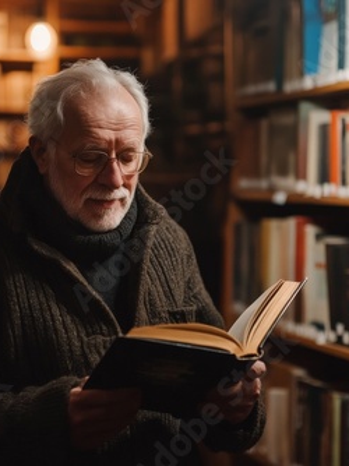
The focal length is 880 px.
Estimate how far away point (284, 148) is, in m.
3.205
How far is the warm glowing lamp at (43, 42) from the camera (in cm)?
568.8
